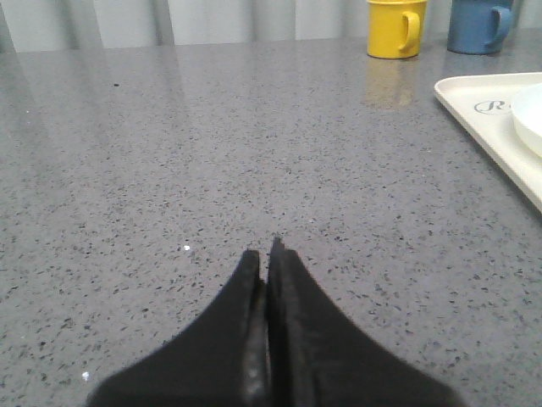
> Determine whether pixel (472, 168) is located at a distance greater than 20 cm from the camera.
Yes.
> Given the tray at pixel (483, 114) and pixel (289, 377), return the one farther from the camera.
The tray at pixel (483, 114).
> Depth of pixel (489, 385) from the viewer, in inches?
5.7 in.
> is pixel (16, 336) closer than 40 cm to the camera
Yes.
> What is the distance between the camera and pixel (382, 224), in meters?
0.229 m.
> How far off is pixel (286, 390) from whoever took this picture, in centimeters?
7.6 cm.
